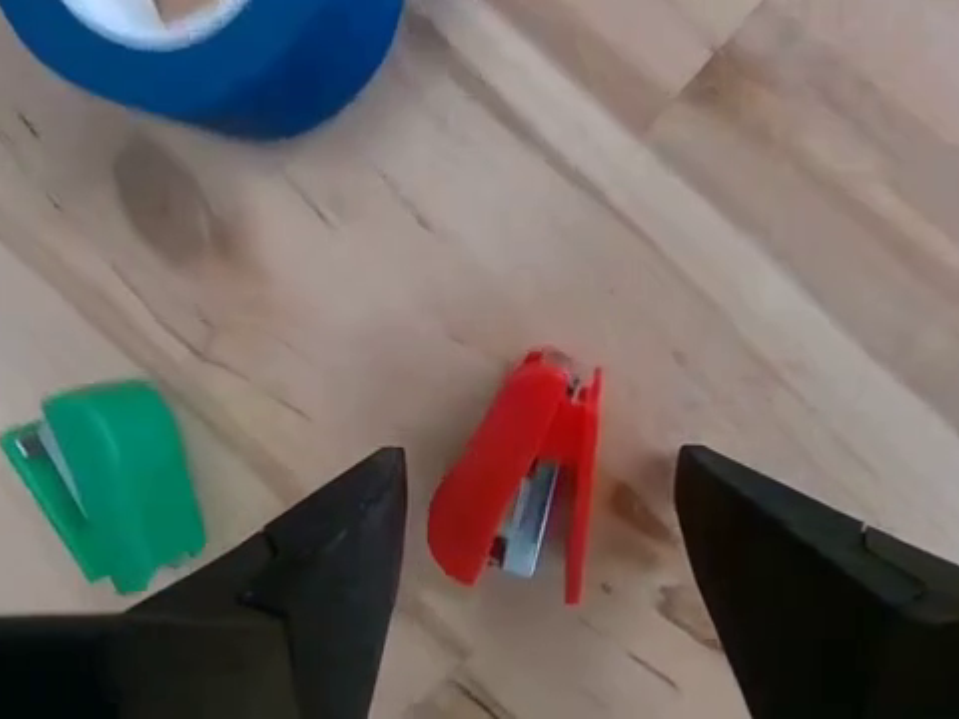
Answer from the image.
1. If the bright red stapler at x=518, y=476 tows the deep blue tape roll at x=238, y=48 behind it, which way is the pair heading in the image, right or left?
Right
2. If the camera swivels sideways, in which direction, right or left, does the green stapler at x=108, y=480 get centred before it is lost?
Left
3. Would lifting the deep blue tape roll at x=238, y=48 straight up in the picture leave it on the left side of the image?
Yes
4. If you flipped this picture across its horizontal axis, on which side of the bright red stapler at x=518, y=476 would the green stapler at x=108, y=480 be: right or left?
Left
